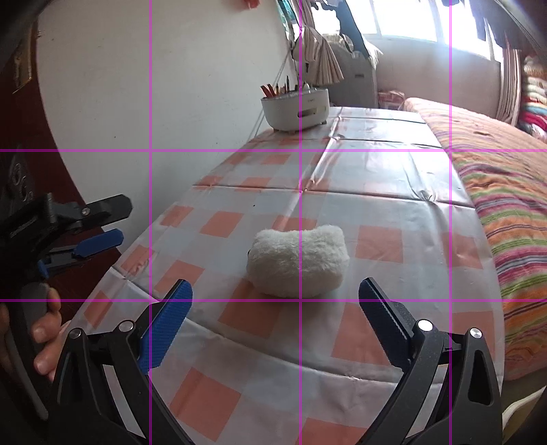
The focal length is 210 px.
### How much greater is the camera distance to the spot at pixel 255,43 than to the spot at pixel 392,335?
29.7 inches

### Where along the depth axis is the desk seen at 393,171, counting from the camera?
12.8 inches

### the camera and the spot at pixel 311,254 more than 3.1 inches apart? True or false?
true

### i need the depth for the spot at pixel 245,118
35.2 inches

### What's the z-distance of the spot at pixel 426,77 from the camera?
56.6 inches

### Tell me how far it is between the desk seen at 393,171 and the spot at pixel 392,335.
13.2 inches

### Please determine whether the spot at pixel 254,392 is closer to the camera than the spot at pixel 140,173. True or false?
true

